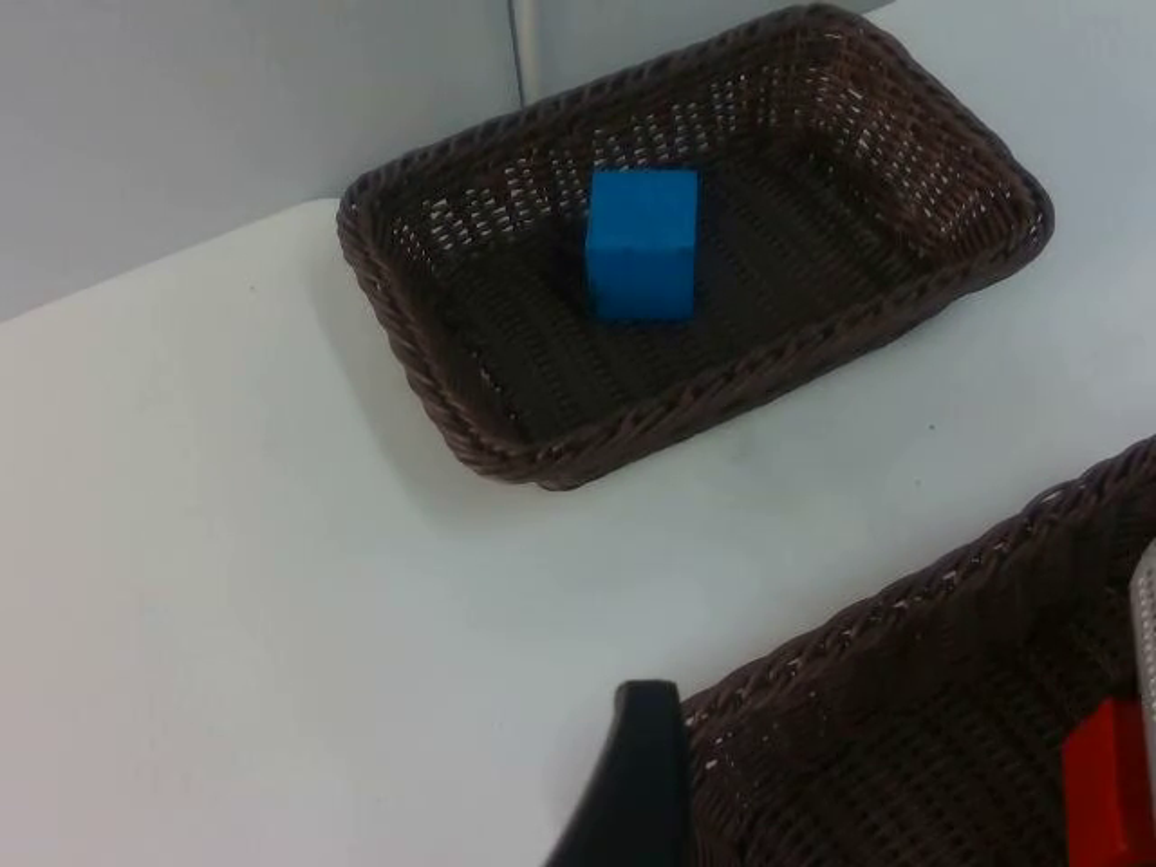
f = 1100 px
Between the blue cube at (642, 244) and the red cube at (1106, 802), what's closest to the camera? The red cube is the nearer one.
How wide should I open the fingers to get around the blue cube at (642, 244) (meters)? Looks like 0.049 meters.
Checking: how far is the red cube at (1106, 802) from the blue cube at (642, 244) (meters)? Roughly 0.283 meters.
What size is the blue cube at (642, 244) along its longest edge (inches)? It's 2.8 inches long.
